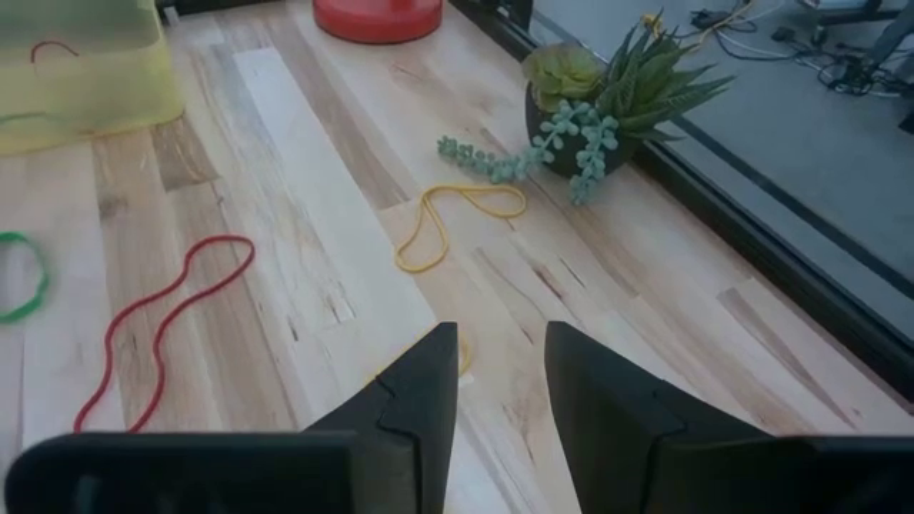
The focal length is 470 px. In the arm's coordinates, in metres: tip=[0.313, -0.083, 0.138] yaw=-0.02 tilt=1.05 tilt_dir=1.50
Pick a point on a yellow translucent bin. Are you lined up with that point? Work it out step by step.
Yellow translucent bin: pixel (87, 76)
Going straight down, the gripper lands at: (455, 495)
Offset right in the picture ~ -0.276 m
Offset up in the picture ~ 0.264 m
Picture right, in the arm's axes = (cos(yaw), sin(yaw)) = (cos(-0.02), sin(-0.02)) = (1.000, -0.020)
Picture up, in the arm's axes = (-sin(yaw), cos(yaw)) = (0.020, 1.000)
Move = offset right * picture right + offset up * picture up = -0.276 * (1.000, -0.020) + 0.264 * (0.020, 1.000) = (-0.271, 0.270) m
New position = tip + move = (0.313, -0.083) + (-0.271, 0.270) = (0.042, 0.187) m
Length of the move = sqrt((-0.271)**2 + 0.270**2) = 0.383 m
Lined up (within 0.02 m)? 0.383 >= 0.02, so no
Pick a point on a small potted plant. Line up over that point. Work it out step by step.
Small potted plant: pixel (597, 102)
Going straight down, the gripper lands at: (455, 495)
Offset right in the picture ~ 0.091 m
Offset up in the picture ~ 0.234 m
Picture right, in the arm's axes = (cos(yaw), sin(yaw)) = (cos(-0.02), sin(-0.02)) = (1.000, -0.020)
Picture up, in the arm's axes = (-sin(yaw), cos(yaw)) = (0.020, 1.000)
Move = offset right * picture right + offset up * picture up = 0.091 * (1.000, -0.020) + 0.234 * (0.020, 1.000) = (0.096, 0.232) m
New position = tip + move = (0.313, -0.083) + (0.096, 0.232) = (0.409, 0.149) m
Length of the move = sqrt(0.096**2 + 0.232**2) = 0.251 m
Lined up to begin with (within 0.02 m)? 0.251 >= 0.02, so no
